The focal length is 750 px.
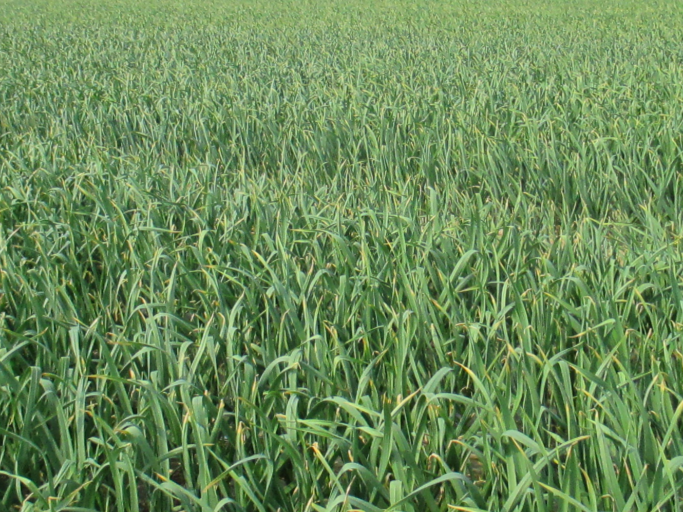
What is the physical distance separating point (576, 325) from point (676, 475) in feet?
1.85

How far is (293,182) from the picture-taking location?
3.84 meters

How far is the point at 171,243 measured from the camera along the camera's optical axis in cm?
275

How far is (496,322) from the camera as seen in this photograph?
6.01 ft

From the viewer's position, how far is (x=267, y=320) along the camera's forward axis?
2.11m

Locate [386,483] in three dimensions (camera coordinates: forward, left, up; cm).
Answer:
(152, -9, -45)

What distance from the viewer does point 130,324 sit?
87.1 inches

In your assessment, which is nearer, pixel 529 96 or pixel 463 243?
pixel 463 243

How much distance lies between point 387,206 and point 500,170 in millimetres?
1346

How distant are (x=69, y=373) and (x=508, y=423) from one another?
1.03 meters

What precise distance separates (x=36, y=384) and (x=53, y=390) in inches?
1.7

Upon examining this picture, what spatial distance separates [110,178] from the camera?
11.2 feet

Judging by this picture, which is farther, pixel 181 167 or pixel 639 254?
pixel 181 167

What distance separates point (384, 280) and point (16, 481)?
1.05 m

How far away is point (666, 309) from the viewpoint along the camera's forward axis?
202 cm

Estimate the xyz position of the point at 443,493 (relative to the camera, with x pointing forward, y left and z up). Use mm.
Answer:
(1473, -200, -460)

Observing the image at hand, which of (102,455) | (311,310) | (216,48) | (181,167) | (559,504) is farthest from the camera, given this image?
(216,48)

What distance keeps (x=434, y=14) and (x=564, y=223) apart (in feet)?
36.6

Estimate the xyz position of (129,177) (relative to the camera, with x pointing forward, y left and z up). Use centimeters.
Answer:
(340, 94, 35)

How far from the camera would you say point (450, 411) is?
5.64 ft

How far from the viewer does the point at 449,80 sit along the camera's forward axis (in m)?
5.87

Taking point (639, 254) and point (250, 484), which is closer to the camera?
point (250, 484)

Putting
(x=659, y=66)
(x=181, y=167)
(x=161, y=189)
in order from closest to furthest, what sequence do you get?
(x=161, y=189)
(x=181, y=167)
(x=659, y=66)
